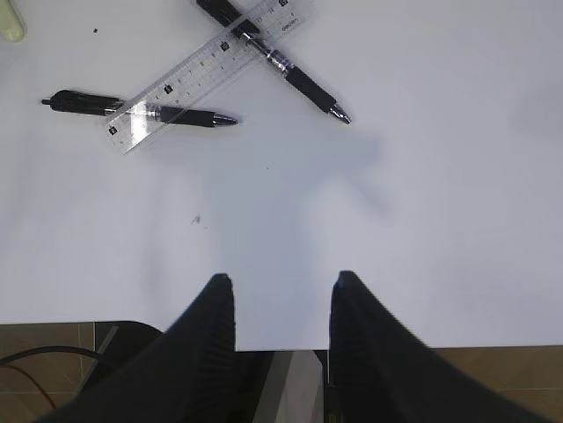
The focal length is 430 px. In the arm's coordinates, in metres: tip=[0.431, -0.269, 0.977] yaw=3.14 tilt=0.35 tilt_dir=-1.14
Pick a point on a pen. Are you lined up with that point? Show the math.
Pen: at (73, 101)
Spot straight below the gripper: (313, 201)
Error right in the image ≈ -0.174 m
Error up in the image ≈ 0.072 m
Image right, in the arm's axes = (cos(yaw), sin(yaw)) = (cos(3.14), sin(3.14)) = (-1.000, 0.002)
Image up, in the arm's axes = (-sin(yaw), cos(yaw)) = (-0.002, -1.000)
Move = error right × image right + error up × image up = -0.174 × (-1.000, 0.002) + 0.072 × (-0.002, -1.000) = (0.174, -0.072) m
Goal = tip + move = (0.431, -0.269) + (0.174, -0.072) = (0.605, -0.341) m
Distance to move = √(0.174² + (-0.072)²) = 0.188 m
Lined up (within 0.02 m)? 0.188 ≥ 0.02, so no
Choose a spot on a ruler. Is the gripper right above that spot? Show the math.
Ruler: at (225, 55)
Spot straight below the gripper: (313, 201)
Error right in the image ≈ -0.061 m
Error up in the image ≈ 0.102 m
Image right, in the arm's axes = (cos(yaw), sin(yaw)) = (cos(3.14), sin(3.14)) = (-1.000, 0.002)
Image up, in the arm's axes = (-sin(yaw), cos(yaw)) = (-0.002, -1.000)
Move = error right × image right + error up × image up = -0.061 × (-1.000, 0.002) + 0.102 × (-0.002, -1.000) = (0.061, -0.102) m
Goal = tip + move = (0.431, -0.269) + (0.061, -0.102) = (0.492, -0.371) m
Distance to move = √(0.061² + (-0.102)²) = 0.119 m
Lined up (within 0.02 m)? 0.119 ≥ 0.02, so no
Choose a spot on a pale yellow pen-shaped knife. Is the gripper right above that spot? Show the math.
Pale yellow pen-shaped knife: at (10, 24)
Spot straight below the gripper: (313, 201)
Error right in the image ≈ -0.226 m
Error up in the image ≈ 0.130 m
Image right, in the arm's axes = (cos(yaw), sin(yaw)) = (cos(3.14), sin(3.14)) = (-1.000, 0.002)
Image up, in the arm's axes = (-sin(yaw), cos(yaw)) = (-0.002, -1.000)
Move = error right × image right + error up × image up = -0.226 × (-1.000, 0.002) + 0.130 × (-0.002, -1.000) = (0.226, -0.130) m
Goal = tip + move = (0.431, -0.269) + (0.226, -0.130) = (0.657, -0.399) m
Distance to move = √(0.226² + (-0.130)²) = 0.261 m
Lined up (within 0.02 m)? 0.261 ≥ 0.02, so no
